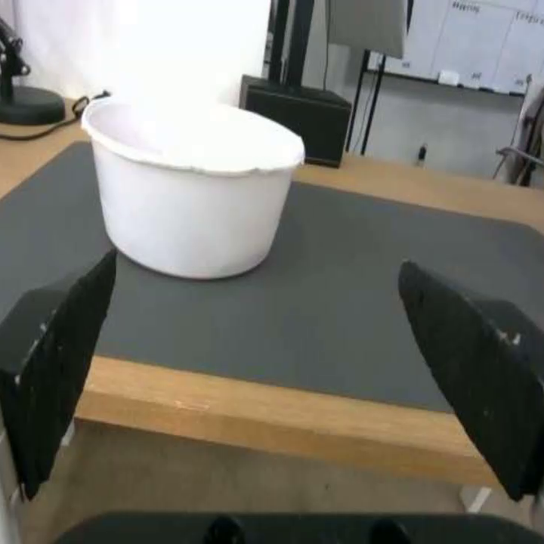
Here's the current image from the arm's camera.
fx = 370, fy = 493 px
Can I get the width of the white bowl? Roughly is fine. Answer in a sentence. The real width of the white bowl is roughly 188 millimeters.
camera to the white bowl distance pls
Roughly is fine. Answer in a sentence. The camera is separated from the white bowl by 319 millimeters.
